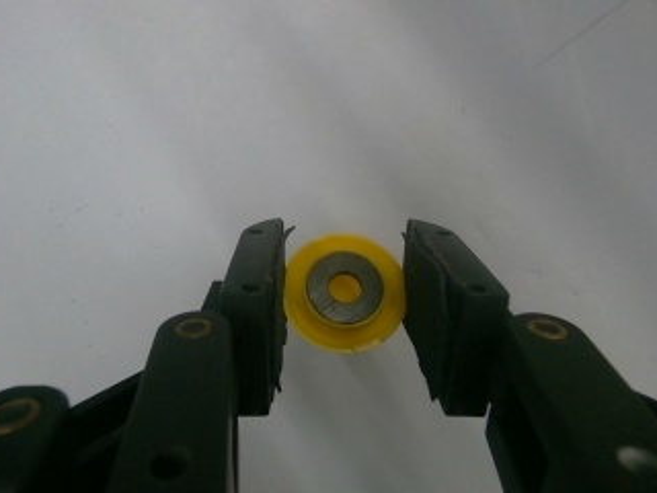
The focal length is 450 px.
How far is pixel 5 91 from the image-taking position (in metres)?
0.15

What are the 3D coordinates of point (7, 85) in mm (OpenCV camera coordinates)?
(-112, -56, 149)

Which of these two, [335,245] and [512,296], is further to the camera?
[512,296]

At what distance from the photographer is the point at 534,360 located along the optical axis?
62mm

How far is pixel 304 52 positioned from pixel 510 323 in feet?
0.39

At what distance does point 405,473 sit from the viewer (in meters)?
0.14

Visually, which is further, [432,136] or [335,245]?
[432,136]

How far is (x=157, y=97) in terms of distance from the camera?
150 mm

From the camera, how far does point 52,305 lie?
5.50 inches

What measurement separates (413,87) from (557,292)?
82 mm

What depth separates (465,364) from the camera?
0.244ft

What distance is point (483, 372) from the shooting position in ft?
0.25

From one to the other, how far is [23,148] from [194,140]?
0.06 metres

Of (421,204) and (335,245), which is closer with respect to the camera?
(335,245)

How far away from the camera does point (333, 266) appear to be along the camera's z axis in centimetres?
8.8

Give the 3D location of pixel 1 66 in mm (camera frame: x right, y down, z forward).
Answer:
(-114, -63, 150)

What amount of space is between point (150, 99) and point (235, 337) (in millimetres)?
111

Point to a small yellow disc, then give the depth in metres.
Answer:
(343, 294), 0.088 metres
